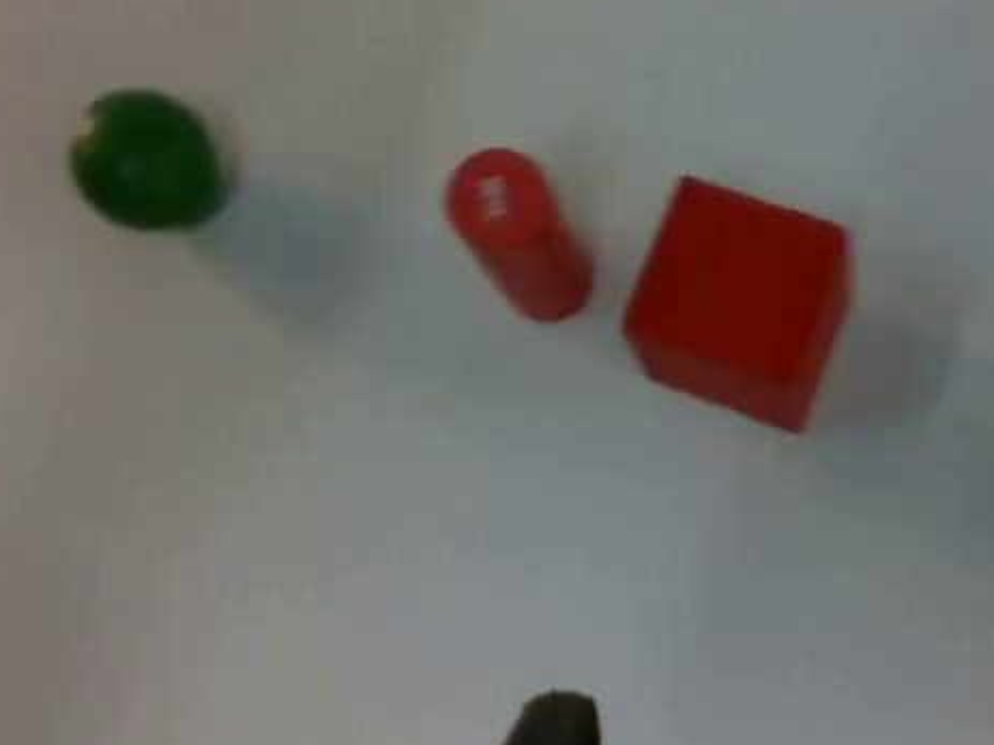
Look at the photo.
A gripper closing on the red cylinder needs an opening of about 26 mm.
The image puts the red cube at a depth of 337 mm.
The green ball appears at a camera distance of 378 mm.
